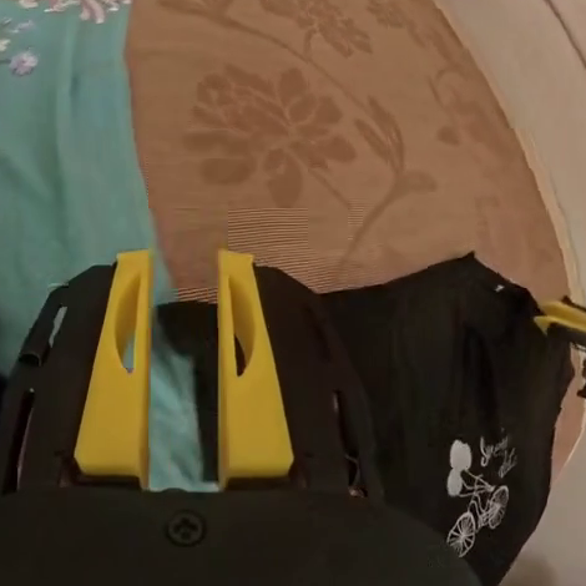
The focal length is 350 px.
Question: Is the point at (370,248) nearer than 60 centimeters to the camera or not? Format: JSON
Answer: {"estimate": true}

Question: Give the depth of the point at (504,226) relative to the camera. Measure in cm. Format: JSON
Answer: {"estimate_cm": 54.3}

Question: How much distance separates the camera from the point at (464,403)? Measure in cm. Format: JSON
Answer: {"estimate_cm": 37.9}

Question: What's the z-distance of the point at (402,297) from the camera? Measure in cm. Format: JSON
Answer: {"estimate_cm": 34.9}

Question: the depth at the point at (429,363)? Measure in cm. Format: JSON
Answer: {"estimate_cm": 35.2}

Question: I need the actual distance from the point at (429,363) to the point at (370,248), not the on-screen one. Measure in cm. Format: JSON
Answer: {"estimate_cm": 13.1}

